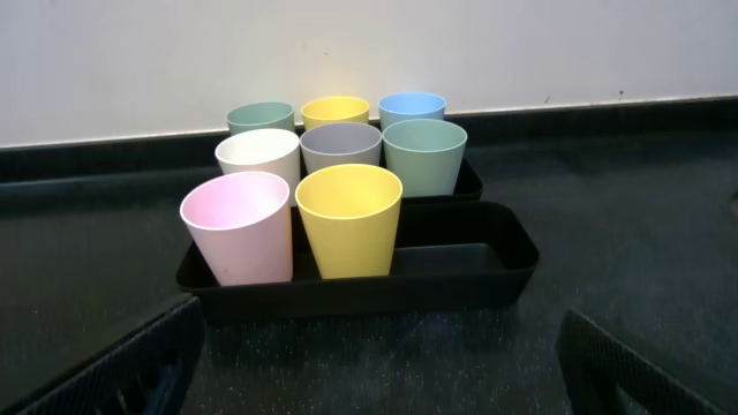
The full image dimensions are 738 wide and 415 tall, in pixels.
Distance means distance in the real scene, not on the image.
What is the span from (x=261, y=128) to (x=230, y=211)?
11.9cm

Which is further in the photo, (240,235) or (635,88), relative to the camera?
(635,88)

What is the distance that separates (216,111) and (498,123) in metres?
0.358

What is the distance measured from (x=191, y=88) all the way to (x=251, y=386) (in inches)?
14.05

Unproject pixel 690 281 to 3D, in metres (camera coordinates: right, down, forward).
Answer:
(0.260, 0.058, 0.292)

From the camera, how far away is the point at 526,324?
26.4 cm

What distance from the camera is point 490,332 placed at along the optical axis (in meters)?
0.260

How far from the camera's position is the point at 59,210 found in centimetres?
41.8

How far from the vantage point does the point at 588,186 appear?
41.3 centimetres

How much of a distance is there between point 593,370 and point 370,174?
0.711 feet

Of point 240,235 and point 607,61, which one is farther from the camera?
point 607,61

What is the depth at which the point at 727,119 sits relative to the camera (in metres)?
0.511

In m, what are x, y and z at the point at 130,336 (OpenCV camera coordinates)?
(-0.046, 0.025, 0.074)

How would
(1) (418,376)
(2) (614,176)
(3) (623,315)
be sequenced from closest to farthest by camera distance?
(1) (418,376) → (3) (623,315) → (2) (614,176)

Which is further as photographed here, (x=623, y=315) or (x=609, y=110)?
(x=609, y=110)

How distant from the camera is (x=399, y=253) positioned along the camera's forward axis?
329 millimetres

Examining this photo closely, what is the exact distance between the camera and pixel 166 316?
8.2cm

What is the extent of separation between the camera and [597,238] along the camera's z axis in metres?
0.341

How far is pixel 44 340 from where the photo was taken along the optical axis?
271mm

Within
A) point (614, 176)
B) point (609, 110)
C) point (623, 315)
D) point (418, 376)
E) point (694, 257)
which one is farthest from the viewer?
point (609, 110)

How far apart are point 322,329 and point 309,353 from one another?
2.1cm

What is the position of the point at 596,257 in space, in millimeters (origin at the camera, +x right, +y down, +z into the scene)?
(203, 42, 319)

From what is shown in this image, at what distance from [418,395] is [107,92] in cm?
47.0
